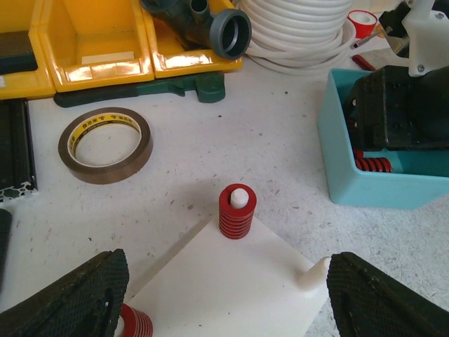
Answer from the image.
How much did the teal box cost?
The photo can't show what the teal box cost.
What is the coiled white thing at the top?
A white hose or cable
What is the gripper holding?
Nothing
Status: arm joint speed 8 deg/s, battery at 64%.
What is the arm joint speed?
The arm joint speed is 8 deg/s.
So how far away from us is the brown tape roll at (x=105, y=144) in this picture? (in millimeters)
324
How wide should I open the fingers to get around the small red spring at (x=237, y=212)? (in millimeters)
28
